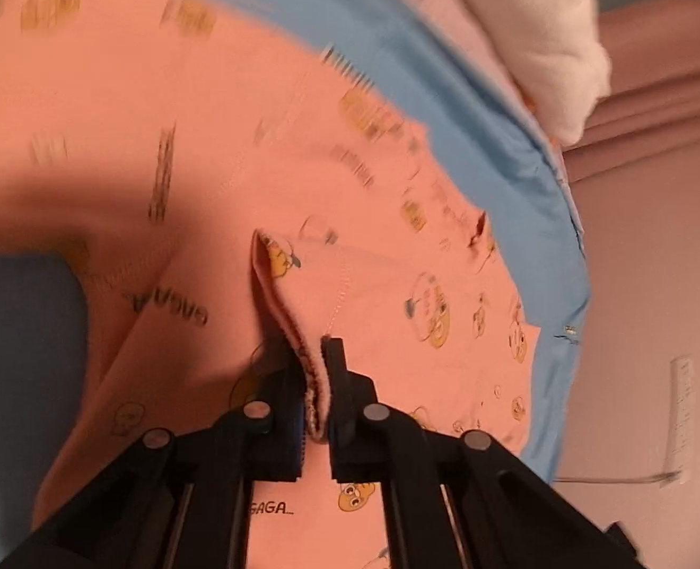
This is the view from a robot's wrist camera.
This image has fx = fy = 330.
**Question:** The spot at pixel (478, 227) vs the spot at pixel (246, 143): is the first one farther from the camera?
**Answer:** yep

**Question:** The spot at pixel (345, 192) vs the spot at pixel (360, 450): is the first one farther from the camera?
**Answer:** yep

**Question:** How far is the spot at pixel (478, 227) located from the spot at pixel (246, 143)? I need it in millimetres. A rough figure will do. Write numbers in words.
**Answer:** two hundred twenty-five millimetres

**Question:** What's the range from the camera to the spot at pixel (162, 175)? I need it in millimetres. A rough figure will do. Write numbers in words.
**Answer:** ninety-two millimetres

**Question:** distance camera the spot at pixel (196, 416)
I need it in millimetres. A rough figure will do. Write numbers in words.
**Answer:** ninety-one millimetres

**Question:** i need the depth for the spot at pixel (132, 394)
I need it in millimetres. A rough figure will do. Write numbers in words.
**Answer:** seventy-seven millimetres

